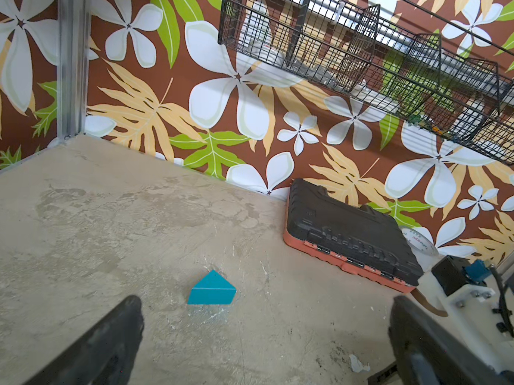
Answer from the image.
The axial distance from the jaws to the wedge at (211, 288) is 159 millimeters.
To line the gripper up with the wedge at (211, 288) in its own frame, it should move 66 millimeters to the left and 180 millimeters down.
